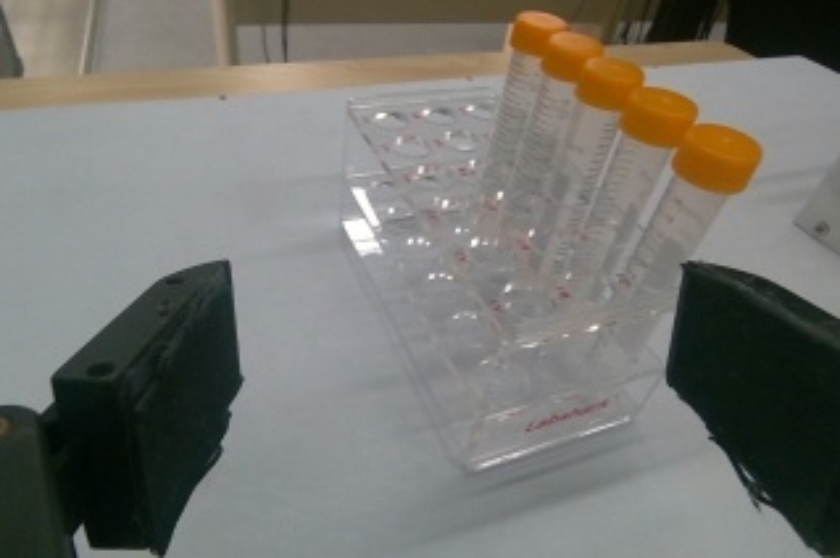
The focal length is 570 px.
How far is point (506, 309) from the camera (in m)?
0.175
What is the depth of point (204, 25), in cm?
238.9
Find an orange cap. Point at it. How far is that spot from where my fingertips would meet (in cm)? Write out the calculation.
Where the fingertips would meet: at (445, 294), depth ≈ 11.2 cm
Orange cap: at (717, 156), depth ≈ 15.3 cm
Forward = object depth - fingertip depth = 15.3 - 11.2 = 4.1 cm
Right of the fingertips ≈ 7.7 cm
Down from the fingertips ≈ -3.6 cm
Distance = √(forward² + right² + down²) = √(4.1² + 7.7² + (-3.6)²) = 9.4 cm
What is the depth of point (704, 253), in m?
0.325
